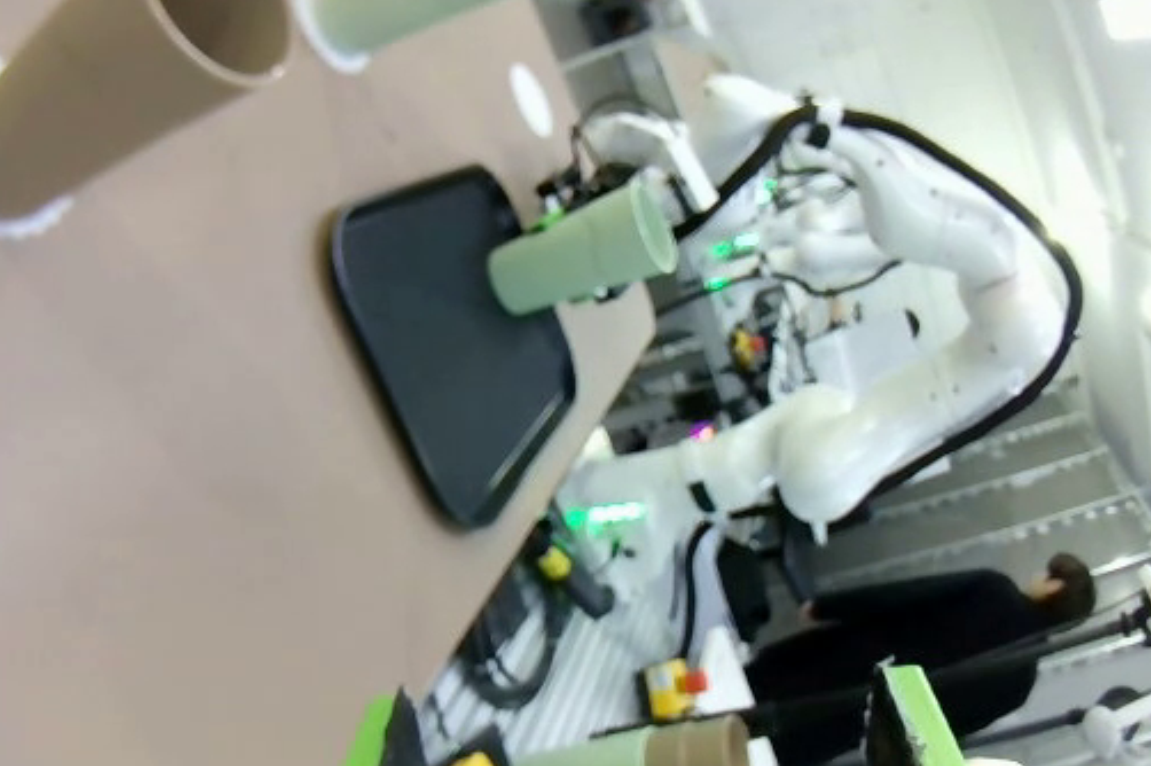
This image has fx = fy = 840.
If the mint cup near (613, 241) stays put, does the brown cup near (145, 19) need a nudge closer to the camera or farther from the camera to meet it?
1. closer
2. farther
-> 2.
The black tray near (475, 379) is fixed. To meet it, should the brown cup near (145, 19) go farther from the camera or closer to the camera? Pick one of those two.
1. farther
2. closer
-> 1.
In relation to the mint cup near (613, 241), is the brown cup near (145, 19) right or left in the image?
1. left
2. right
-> 1.
